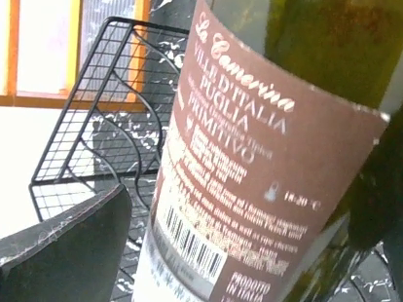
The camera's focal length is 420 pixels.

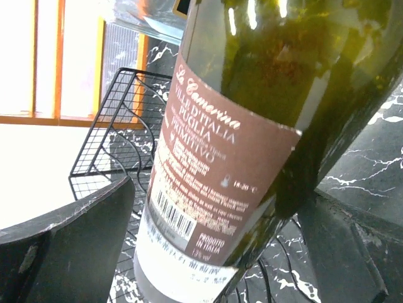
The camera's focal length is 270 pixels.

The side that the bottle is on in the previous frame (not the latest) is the right.
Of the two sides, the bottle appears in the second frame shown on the right.
